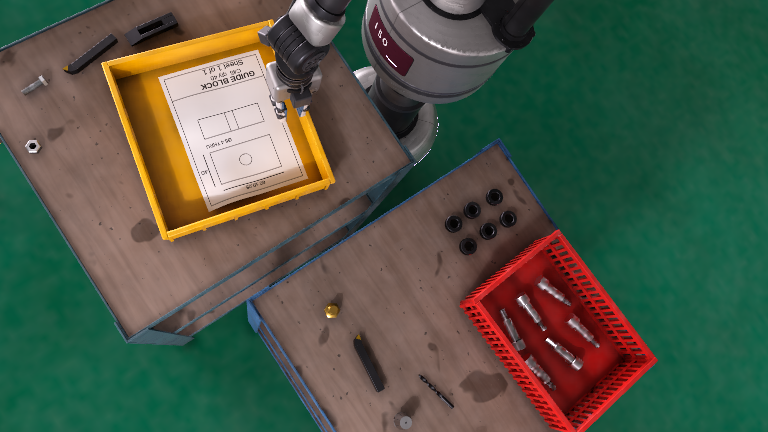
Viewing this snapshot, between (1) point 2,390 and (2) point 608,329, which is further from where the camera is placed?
(1) point 2,390

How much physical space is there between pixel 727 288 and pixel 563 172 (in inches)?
32.90

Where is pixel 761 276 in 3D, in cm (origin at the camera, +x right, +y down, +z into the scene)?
(157.8, 25.3, 260.7)

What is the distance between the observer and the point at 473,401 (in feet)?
4.159

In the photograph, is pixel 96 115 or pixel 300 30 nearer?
pixel 300 30

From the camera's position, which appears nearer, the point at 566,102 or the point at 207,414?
the point at 207,414

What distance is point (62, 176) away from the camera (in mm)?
1183

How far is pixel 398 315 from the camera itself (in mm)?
1272

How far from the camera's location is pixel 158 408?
6.664 feet

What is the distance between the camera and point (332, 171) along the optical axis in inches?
50.99

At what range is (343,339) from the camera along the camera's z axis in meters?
1.239

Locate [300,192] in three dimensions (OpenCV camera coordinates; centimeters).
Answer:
(-16.1, -4.5, 120.5)

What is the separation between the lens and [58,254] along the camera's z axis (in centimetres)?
206.4

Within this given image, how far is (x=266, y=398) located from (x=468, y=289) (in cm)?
108.2

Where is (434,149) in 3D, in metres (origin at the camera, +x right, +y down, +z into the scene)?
(0.196, -0.258, 2.419)

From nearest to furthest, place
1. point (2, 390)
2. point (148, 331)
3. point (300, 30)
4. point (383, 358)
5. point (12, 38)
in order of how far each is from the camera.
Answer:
point (300, 30)
point (148, 331)
point (383, 358)
point (2, 390)
point (12, 38)

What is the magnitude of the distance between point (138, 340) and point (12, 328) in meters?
1.067

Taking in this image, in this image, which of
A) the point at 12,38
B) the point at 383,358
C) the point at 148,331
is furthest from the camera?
the point at 12,38

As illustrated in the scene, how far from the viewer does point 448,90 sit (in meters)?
1.400

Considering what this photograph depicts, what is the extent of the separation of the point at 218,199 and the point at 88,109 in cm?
30.8

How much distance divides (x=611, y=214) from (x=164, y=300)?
190.1 cm

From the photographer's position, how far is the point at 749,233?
2638 millimetres

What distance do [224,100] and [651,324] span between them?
1.936 m
